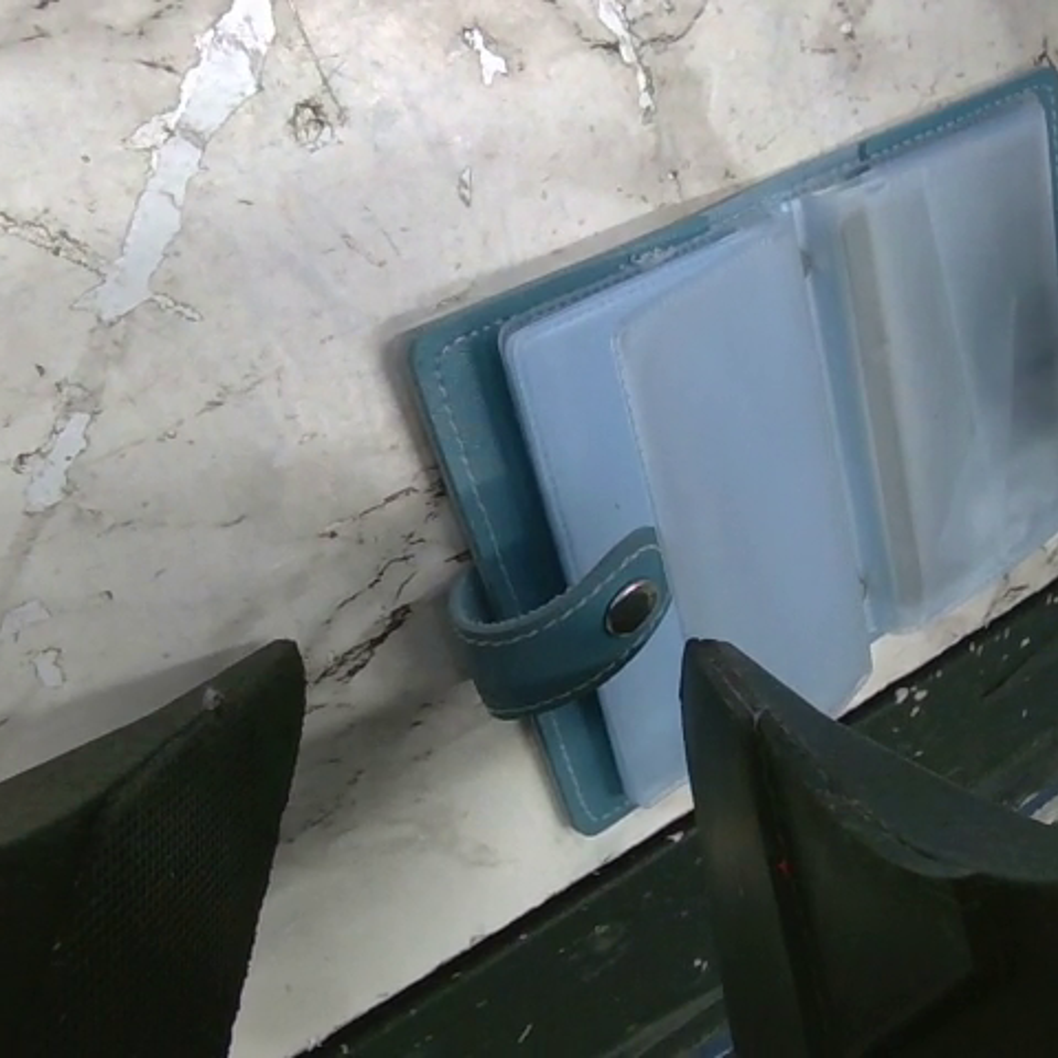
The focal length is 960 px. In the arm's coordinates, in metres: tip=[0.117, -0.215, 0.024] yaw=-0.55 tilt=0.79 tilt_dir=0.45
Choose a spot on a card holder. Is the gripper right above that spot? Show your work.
Card holder: pixel (759, 413)
Where the gripper would land: (491, 659)
Offset right in the image ≈ 0.058 m
Offset up in the image ≈ 0.034 m
Image right, in the arm's axes = (cos(yaw), sin(yaw)) = (cos(-0.55), sin(-0.55)) = (0.853, -0.523)
Image up, in the arm's axes = (-sin(yaw), cos(yaw)) = (0.523, 0.853)
Move = offset right * image right + offset up * image up = 0.058 * (0.853, -0.523) + 0.034 * (0.523, 0.853) = (0.067, -0.001) m
Target = tip + move = (0.117, -0.215) + (0.067, -0.001) = (0.184, -0.216) m
Length of the move = sqrt(0.067^2 + (-0.001)^2) = 0.067 m
Lined up (within 0.02 m)? 0.067 >= 0.02, so no
